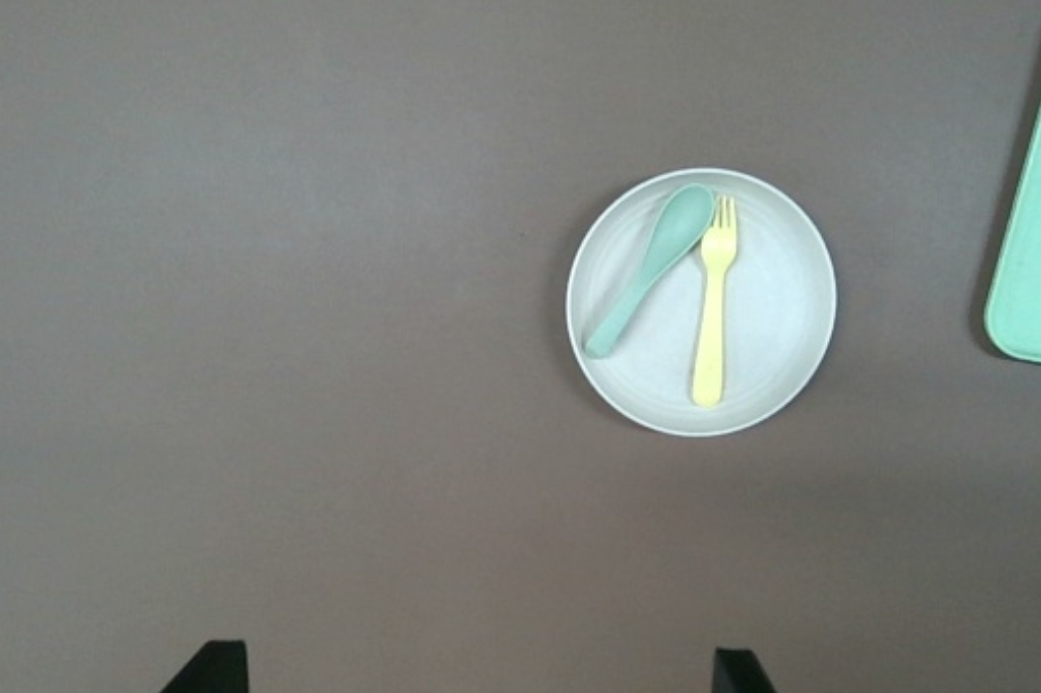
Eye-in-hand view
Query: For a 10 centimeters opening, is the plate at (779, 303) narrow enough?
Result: No.
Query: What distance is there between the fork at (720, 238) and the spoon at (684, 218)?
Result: It comes to 3.2 centimeters.
